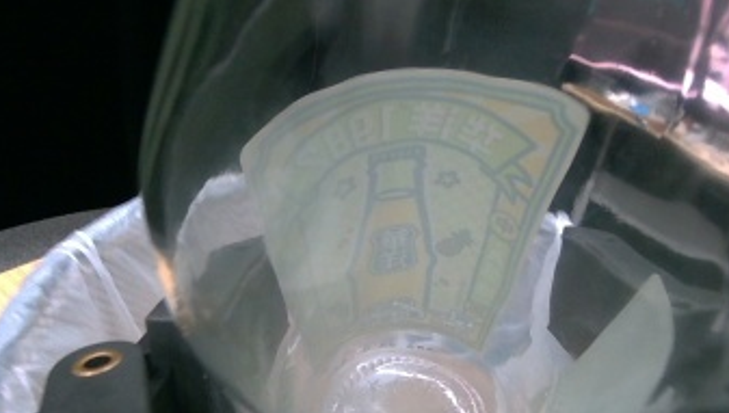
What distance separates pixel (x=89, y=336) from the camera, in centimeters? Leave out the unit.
16.9
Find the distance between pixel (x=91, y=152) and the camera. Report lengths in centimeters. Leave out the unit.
144.4
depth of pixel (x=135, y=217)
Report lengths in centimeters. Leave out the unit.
19.8
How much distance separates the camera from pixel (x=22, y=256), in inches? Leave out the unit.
55.0
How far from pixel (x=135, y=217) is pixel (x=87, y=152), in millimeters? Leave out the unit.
1451
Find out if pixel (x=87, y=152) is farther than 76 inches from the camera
No.
